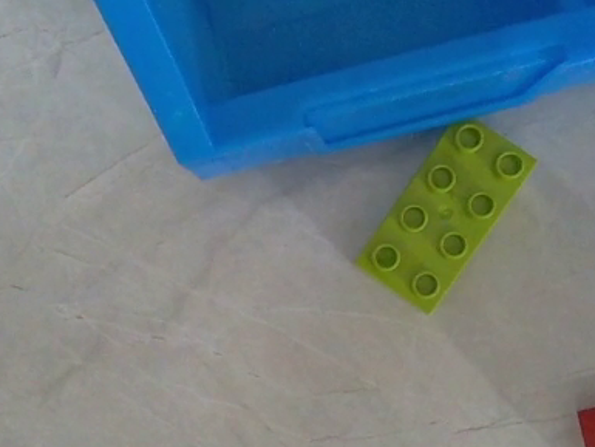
Camera-to-lime lego at pixel (447, 214) range?
20.6 cm

Estimate how far from the lens the spot at pixel (523, 191) is.
22.4 cm

Quick one: depth of the spot at pixel (210, 16)?
23.4 cm

i need the depth for the spot at pixel (566, 31)
17.3 cm

